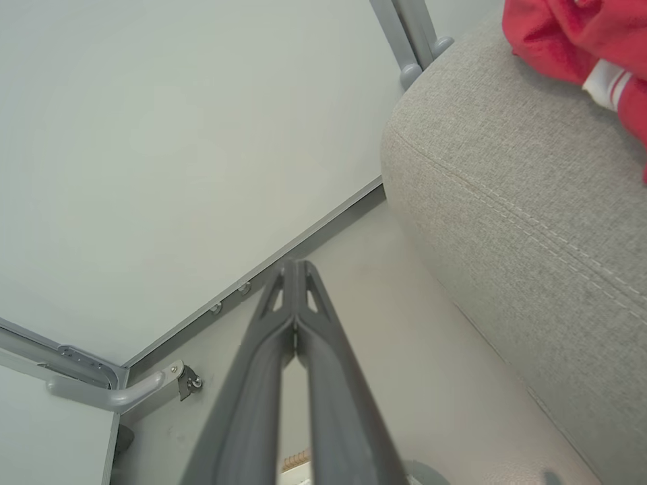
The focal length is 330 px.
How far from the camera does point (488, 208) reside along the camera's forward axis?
23.5 cm

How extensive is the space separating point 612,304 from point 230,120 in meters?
0.538

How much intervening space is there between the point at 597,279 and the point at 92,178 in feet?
2.145

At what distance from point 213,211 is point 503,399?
552mm

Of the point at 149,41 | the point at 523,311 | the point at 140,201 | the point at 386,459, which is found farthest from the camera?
the point at 140,201

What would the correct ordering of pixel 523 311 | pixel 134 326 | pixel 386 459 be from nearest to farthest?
pixel 386 459, pixel 523 311, pixel 134 326

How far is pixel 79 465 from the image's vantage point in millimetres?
577

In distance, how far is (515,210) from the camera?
8.60 inches

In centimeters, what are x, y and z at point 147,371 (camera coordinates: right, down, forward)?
(-48.8, 36.1, 86.5)

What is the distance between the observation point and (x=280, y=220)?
700 millimetres

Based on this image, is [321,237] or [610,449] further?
[321,237]

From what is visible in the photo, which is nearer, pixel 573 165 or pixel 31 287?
pixel 573 165

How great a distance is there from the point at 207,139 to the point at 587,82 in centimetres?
51.1

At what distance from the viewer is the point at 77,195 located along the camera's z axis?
0.536m

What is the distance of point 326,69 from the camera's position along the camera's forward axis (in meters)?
0.554

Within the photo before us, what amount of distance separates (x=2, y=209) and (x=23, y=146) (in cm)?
13.3

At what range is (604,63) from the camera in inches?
7.07

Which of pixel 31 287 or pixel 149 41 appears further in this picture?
pixel 31 287

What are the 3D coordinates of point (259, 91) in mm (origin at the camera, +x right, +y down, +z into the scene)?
(-105, -251, 539)

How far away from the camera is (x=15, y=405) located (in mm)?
538

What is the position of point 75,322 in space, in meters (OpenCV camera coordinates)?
(-0.567, 0.186, 0.691)

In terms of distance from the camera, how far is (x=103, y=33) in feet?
1.392

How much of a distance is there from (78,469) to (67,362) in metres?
0.247
